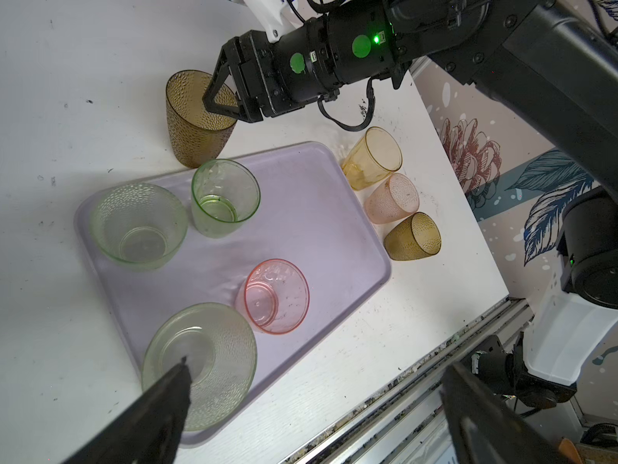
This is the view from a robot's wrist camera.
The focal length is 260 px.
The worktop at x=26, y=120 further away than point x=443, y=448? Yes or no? no
